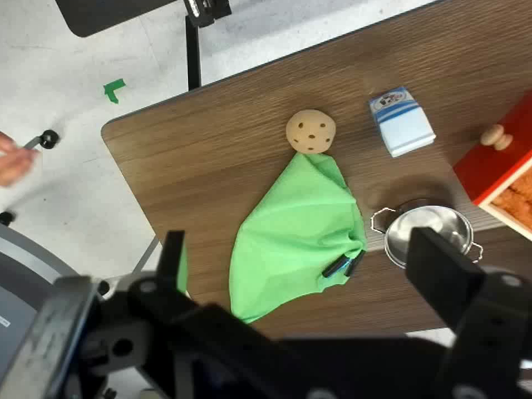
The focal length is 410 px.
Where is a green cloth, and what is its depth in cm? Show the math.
Position in the image: (303, 227)
Opposite edges: (232, 255), (356, 203)
Size in pixels = √((356 − 232)² + (255 − 203)²) = 134 px
Real size ≈ 19.0 cm
Distance from the camera = focal length × real size ÷ size in pixels = 410 × 19.0 ÷ 134 = 58.1 cm
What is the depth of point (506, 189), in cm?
41.7
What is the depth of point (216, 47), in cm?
117.3
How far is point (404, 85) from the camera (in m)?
0.442
